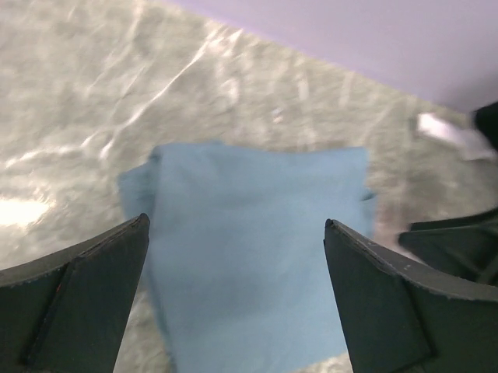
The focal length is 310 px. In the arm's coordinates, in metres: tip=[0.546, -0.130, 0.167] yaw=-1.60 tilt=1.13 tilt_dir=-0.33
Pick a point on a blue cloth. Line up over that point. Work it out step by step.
Blue cloth: at (236, 271)
Going straight down, the gripper lands at: (162, 229)
Error right in the picture ~ 0.070 m
Error up in the picture ~ -0.038 m
Picture right, in the arm's axes = (cos(yaw), sin(yaw)) = (cos(-1.60), sin(-1.60)) = (-0.029, -1.000)
Picture up, in the arm's axes = (-sin(yaw), cos(yaw)) = (1.000, -0.029)
Move = error right * picture right + error up * picture up = 0.070 * (-0.029, -1.000) + (-0.038) * (1.000, -0.029) = (-0.040, -0.069) m
Goal = tip + move = (0.546, -0.130) + (-0.040, -0.069) = (0.506, -0.199) m
Distance to move = sqrt((-0.040)**2 + (-0.069)**2) = 0.080 m
Already lined up (within 0.02 m)? 0.080 >= 0.02, so no
